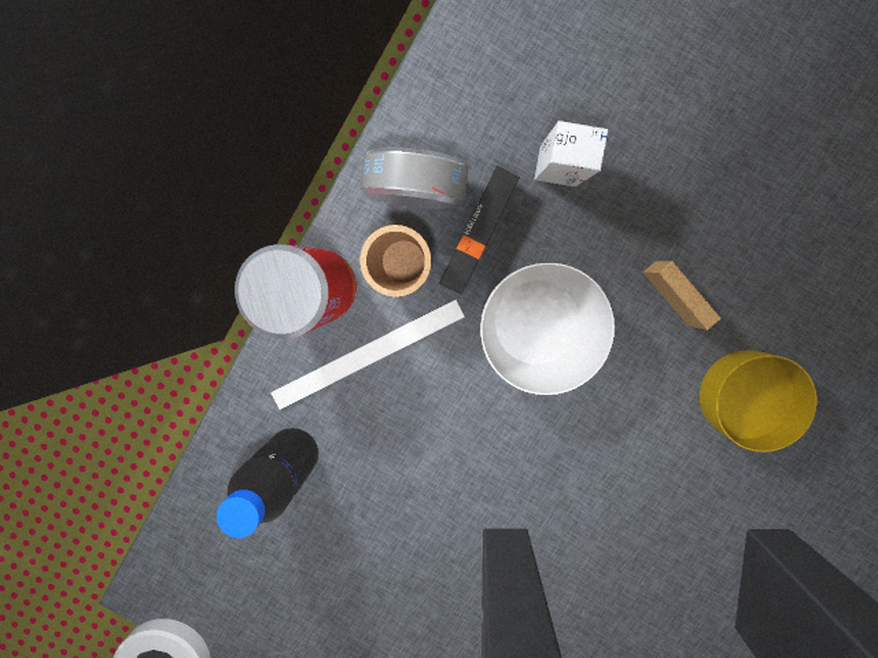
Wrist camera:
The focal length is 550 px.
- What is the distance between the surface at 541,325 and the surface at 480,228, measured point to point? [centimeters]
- 11 cm
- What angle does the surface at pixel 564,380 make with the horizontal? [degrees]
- 80°
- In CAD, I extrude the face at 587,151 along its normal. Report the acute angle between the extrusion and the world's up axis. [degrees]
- 0°
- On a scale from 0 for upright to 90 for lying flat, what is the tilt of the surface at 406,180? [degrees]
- 87°
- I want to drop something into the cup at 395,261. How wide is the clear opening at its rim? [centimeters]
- 5 cm
